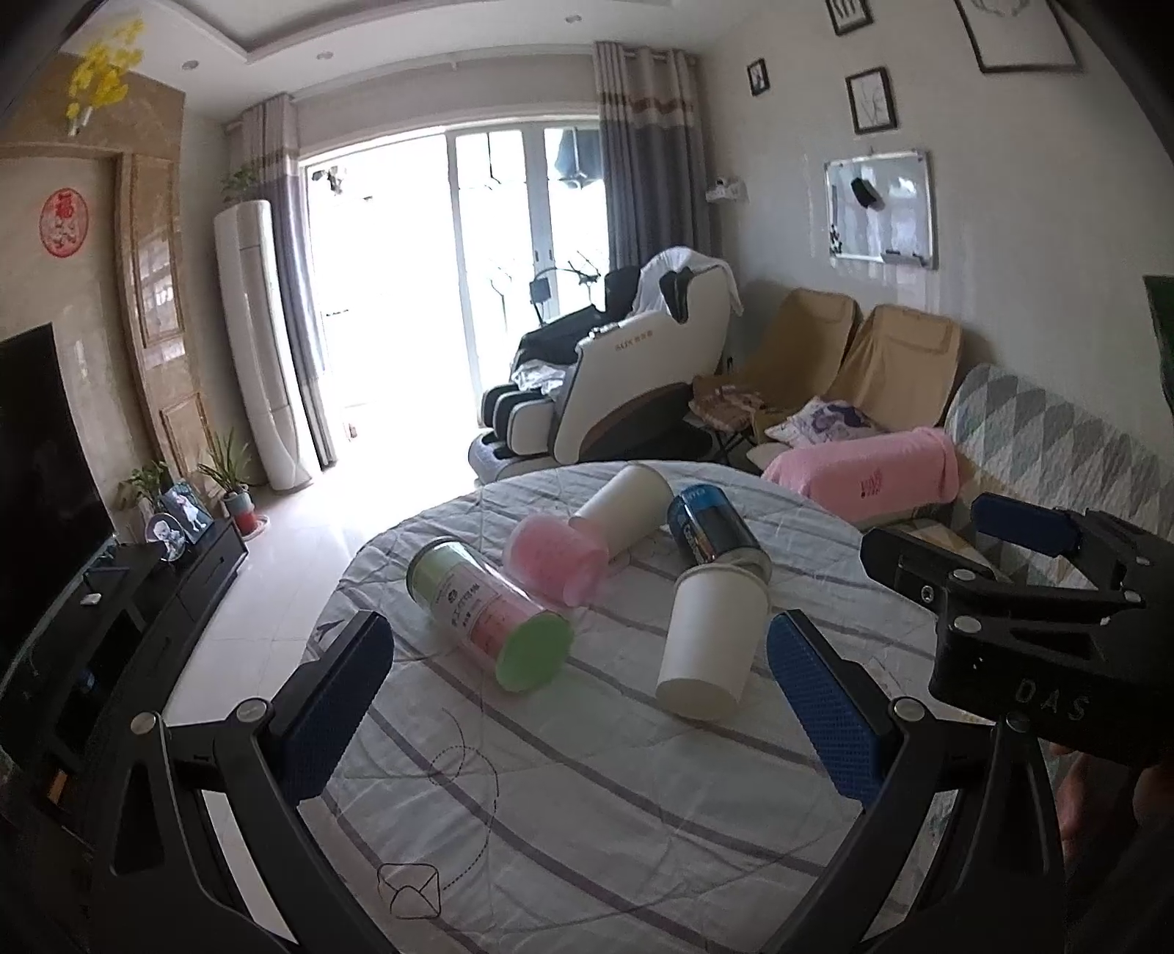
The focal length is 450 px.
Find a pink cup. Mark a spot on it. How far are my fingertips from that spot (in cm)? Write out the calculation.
Where the fingertips would meet: pixel (576, 601), depth ≈ 13.1 cm
Pink cup: pixel (556, 561), depth ≈ 35.7 cm
Ahead = object depth - fingertip depth = 35.7 - 13.1 = 22.6 cm
Right of the fingertips ≈ -1.6 cm
Down from the fingertips ≈ 2.8 cm
Total distance = √(ahead² + right² + down²) = √(22.6² + (-1.6)² + 2.8²) = 22.8 cm
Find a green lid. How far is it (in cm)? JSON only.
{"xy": [532, 657], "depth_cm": 28.6}
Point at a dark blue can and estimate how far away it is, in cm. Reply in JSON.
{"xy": [711, 531], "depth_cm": 35.9}
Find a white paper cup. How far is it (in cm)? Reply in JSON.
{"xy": [723, 604], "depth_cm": 27.2}
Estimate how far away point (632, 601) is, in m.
0.372
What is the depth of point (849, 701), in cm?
6.7
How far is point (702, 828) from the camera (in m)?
0.187
